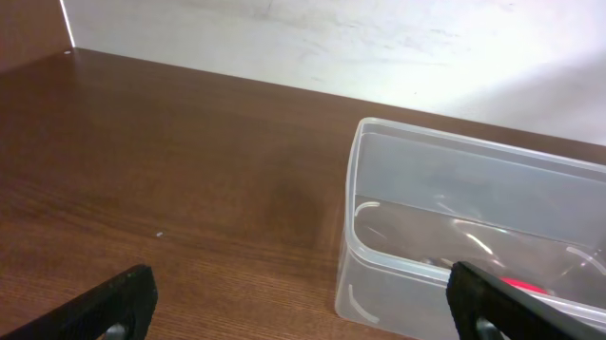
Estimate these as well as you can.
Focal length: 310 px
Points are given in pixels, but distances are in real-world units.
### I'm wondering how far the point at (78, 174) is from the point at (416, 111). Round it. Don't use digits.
twenty-two inches

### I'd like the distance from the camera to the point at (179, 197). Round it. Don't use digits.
fourteen inches

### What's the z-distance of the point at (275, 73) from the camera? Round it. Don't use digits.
twenty-four inches

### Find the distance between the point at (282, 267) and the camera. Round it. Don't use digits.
eleven inches

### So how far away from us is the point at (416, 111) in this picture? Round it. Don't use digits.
twenty-four inches

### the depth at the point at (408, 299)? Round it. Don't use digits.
nine inches

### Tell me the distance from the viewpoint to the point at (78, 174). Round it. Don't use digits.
fourteen inches

